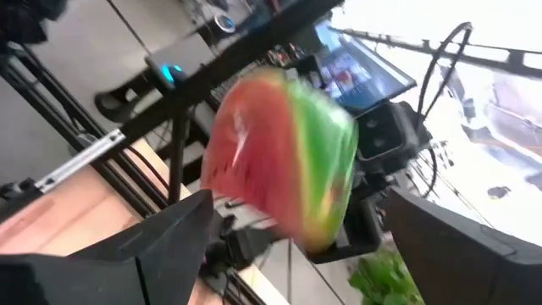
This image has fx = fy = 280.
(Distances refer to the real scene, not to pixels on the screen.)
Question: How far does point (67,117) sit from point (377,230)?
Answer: 60.5 cm

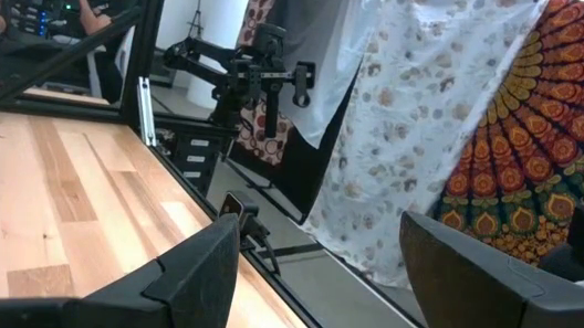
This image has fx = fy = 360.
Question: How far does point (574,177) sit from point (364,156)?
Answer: 114.5 cm

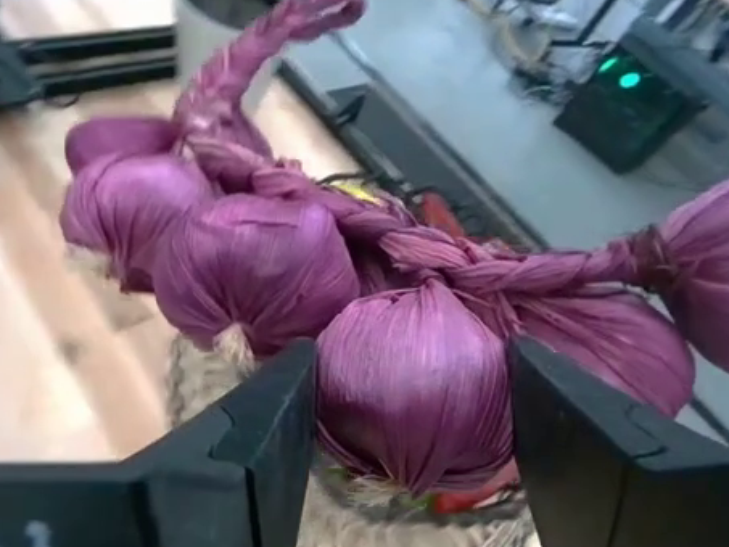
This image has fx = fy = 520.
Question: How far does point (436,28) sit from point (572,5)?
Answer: 106.4 cm

